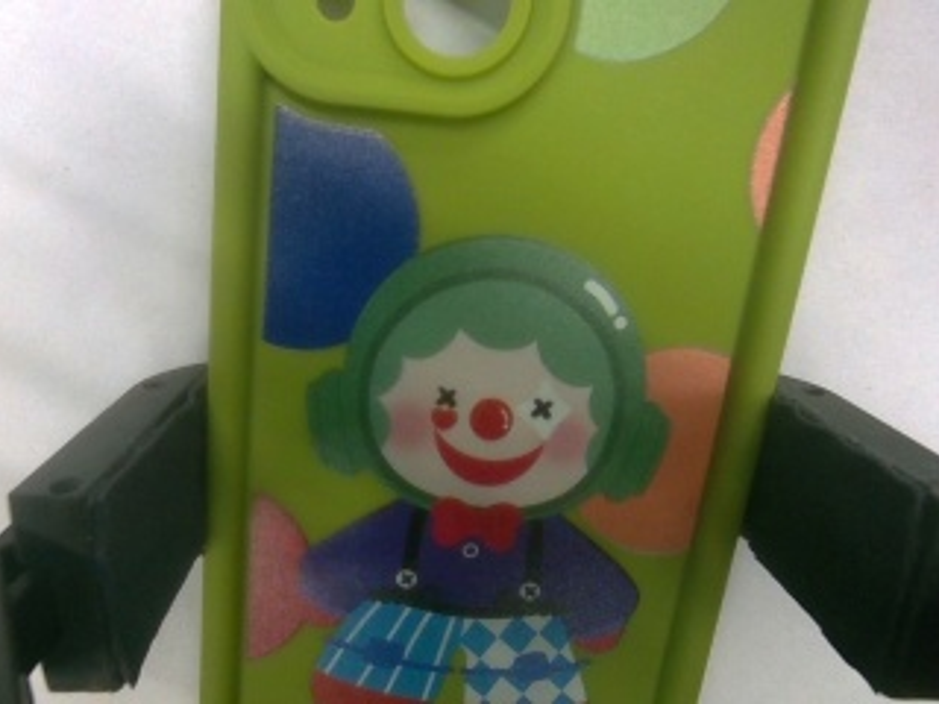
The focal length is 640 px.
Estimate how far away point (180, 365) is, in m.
0.10
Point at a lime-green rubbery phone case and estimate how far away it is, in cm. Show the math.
Pixel: (520, 198)
Endpoints: (213, 345), (779, 356)
Apparent size = √((779 − 213)² + (356 − 345)²) = 566 px
Real size ≈ 6.9 cm
Distance = focal length × real size ÷ apparent size = 640 × 6.9 ÷ 566 = 7.8 cm
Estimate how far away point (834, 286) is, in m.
0.10
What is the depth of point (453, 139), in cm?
7.3
